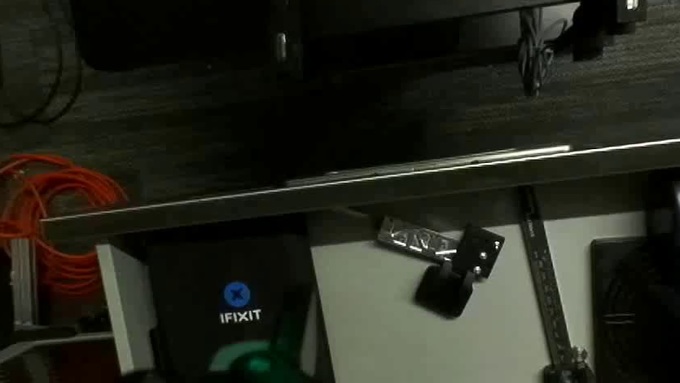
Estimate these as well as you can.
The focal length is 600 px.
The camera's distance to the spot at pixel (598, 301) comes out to 45.5 cm.
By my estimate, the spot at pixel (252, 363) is 11.3 cm from the camera.
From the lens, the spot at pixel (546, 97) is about 127.0 cm away.
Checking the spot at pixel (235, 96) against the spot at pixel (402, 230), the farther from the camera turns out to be the spot at pixel (235, 96).
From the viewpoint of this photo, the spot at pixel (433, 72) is 130.6 cm away.
